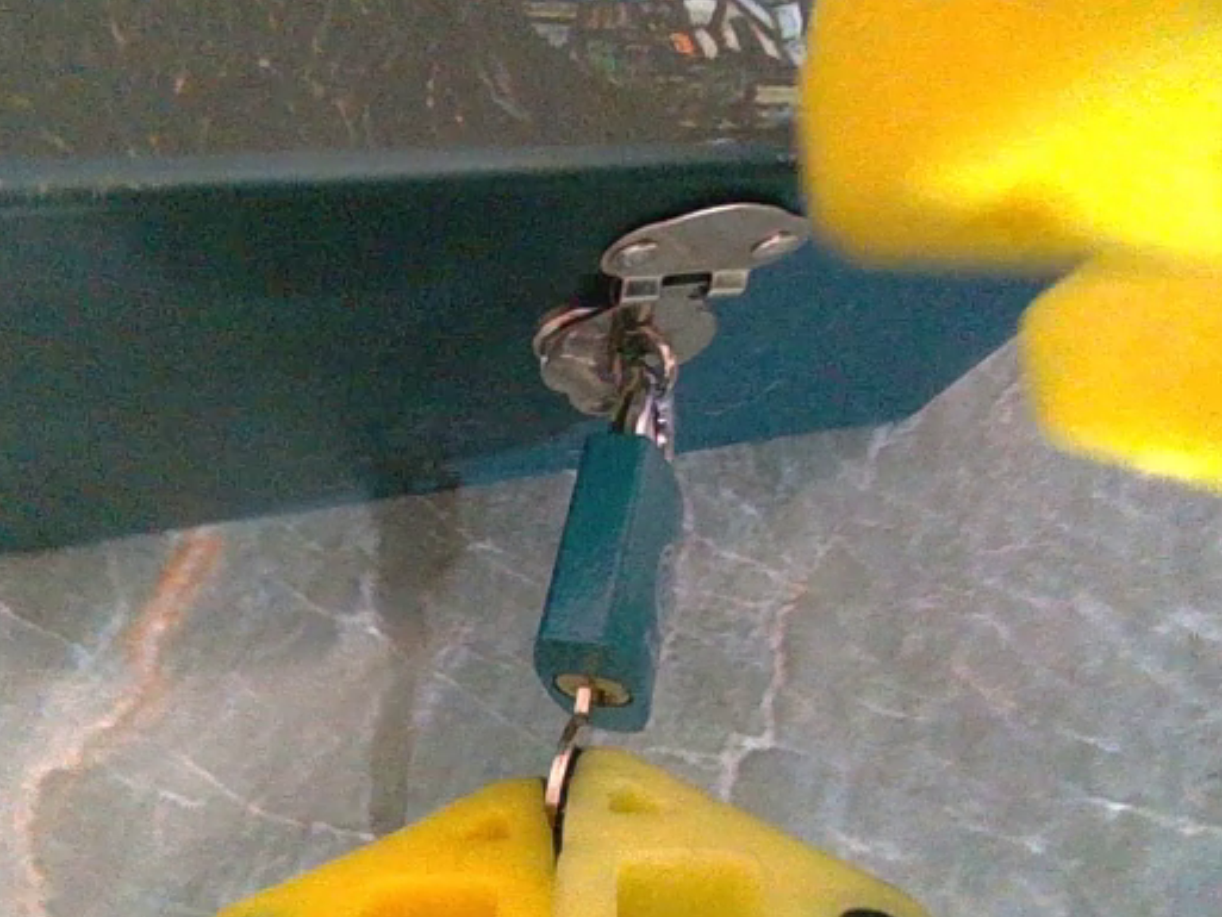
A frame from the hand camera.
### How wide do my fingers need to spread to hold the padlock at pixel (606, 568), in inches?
0.5 in

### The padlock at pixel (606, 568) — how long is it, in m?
0.038 m

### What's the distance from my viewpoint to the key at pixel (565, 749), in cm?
8.9 cm

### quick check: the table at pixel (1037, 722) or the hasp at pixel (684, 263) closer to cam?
The hasp

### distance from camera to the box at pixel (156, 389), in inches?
3.6 in

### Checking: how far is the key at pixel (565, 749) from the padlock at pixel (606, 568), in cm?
1.8 cm

